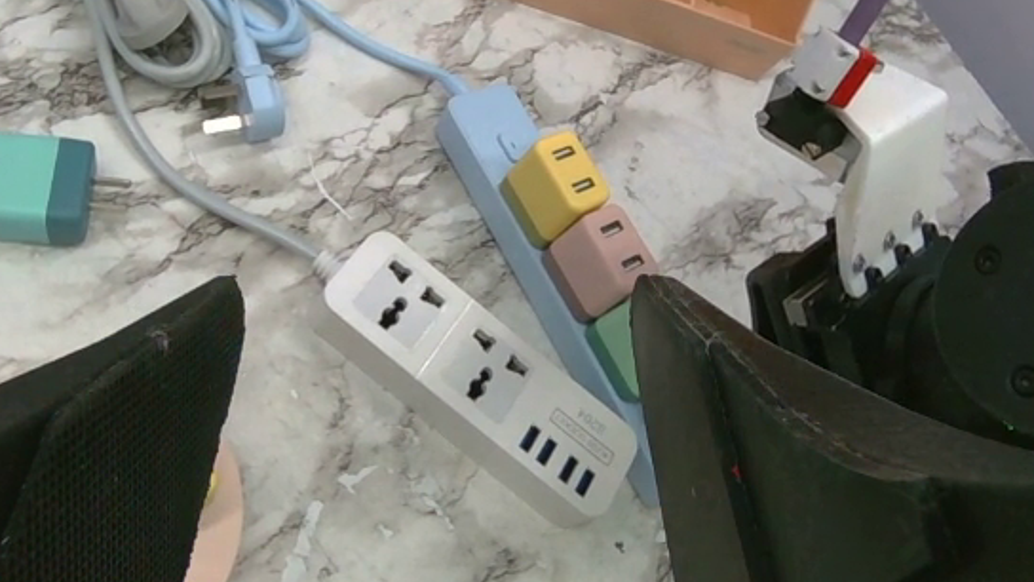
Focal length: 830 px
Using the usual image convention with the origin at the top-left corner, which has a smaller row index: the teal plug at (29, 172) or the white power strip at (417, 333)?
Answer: The teal plug.
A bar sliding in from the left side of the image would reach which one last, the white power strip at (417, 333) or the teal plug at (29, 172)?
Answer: The white power strip.
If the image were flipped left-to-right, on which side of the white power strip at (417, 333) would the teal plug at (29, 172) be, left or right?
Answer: Right.
